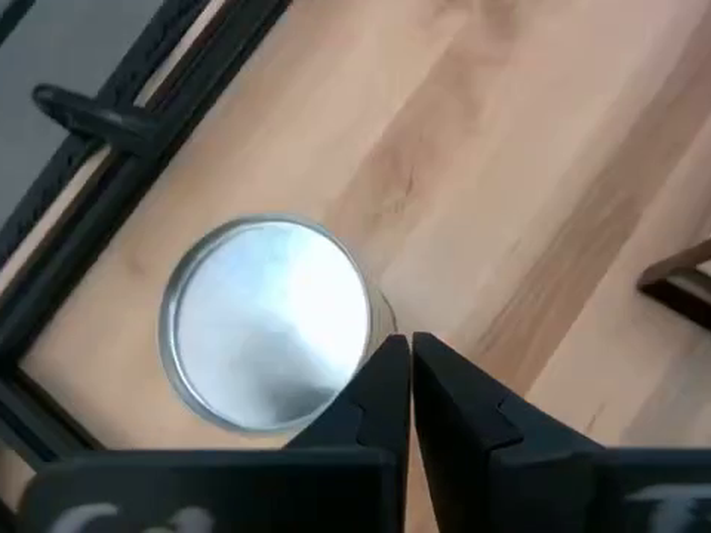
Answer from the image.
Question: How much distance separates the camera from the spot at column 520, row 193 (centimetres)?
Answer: 24.0 centimetres.

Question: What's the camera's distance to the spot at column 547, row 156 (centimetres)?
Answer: 24.2 centimetres.

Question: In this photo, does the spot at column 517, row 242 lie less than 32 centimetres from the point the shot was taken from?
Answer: Yep.

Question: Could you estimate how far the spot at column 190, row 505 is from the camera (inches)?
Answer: 1.4 inches.

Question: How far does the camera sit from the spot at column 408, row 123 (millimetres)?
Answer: 258 millimetres.

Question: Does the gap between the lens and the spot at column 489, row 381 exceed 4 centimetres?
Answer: Yep.

